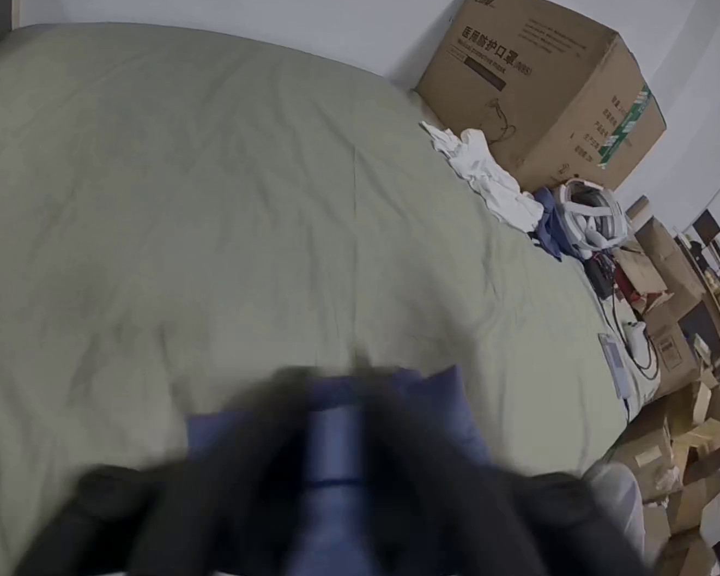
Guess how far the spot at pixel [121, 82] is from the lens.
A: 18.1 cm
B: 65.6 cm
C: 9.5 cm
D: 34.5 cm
D
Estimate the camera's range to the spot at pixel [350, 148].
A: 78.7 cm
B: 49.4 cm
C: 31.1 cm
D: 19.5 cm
B
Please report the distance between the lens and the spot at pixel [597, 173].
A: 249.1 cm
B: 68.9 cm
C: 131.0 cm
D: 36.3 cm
B
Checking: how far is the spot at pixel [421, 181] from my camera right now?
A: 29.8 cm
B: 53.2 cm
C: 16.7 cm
B
